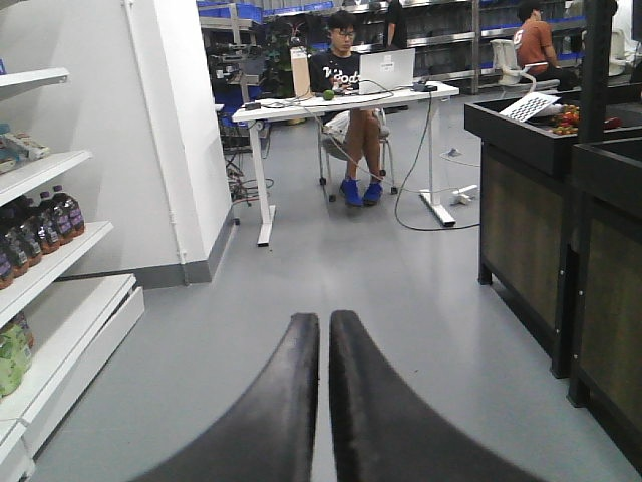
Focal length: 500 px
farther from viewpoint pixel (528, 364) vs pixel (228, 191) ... Pixel (228, 191)
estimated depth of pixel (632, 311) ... 1.11 m
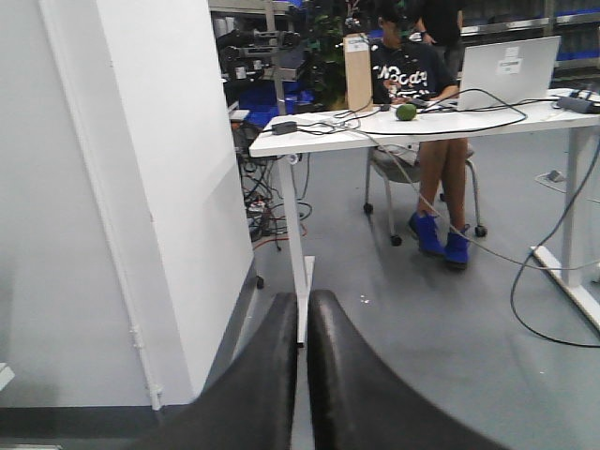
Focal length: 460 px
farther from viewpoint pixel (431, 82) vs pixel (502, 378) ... Pixel (431, 82)
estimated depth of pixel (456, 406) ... 1.37 m
